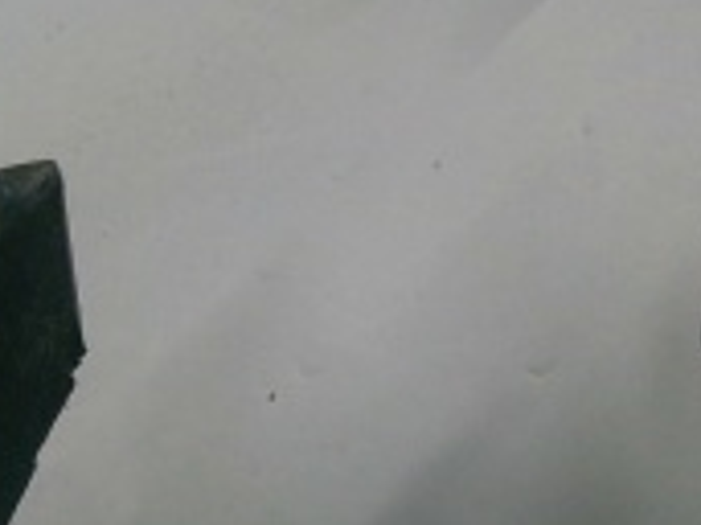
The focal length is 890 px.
**Question:** Which is more close to camera, the spot at pixel (645, 358) or the spot at pixel (473, 18)?
(A) the spot at pixel (473, 18) (B) the spot at pixel (645, 358)
**Answer:** (B) the spot at pixel (645, 358)

**Question:** Estimate the camera's range to the spot at pixel (338, 75).
(A) 0.31 metres (B) 0.18 metres
**Answer:** (B) 0.18 metres

**Question:** What's the camera depth reading for the spot at pixel (493, 428)?
(A) 0.13 metres (B) 0.22 metres (C) 0.07 metres
**Answer:** (A) 0.13 metres

**Question:** Work out how far the spot at pixel (10, 34) is from the camera's viewpoint.
(A) 0.12 metres (B) 0.40 metres (C) 0.22 metres (D) 0.07 metres
**Answer:** (C) 0.22 metres

**Question:** Measure the spot at pixel (10, 34) to the spot at pixel (338, 75), straight line.
(A) 0.19 metres (B) 0.09 metres
**Answer:** (B) 0.09 metres

**Question:** depth check: the spot at pixel (407, 100) vs the spot at pixel (305, 481), which is farther
(A) the spot at pixel (407, 100) (B) the spot at pixel (305, 481)
**Answer:** (A) the spot at pixel (407, 100)

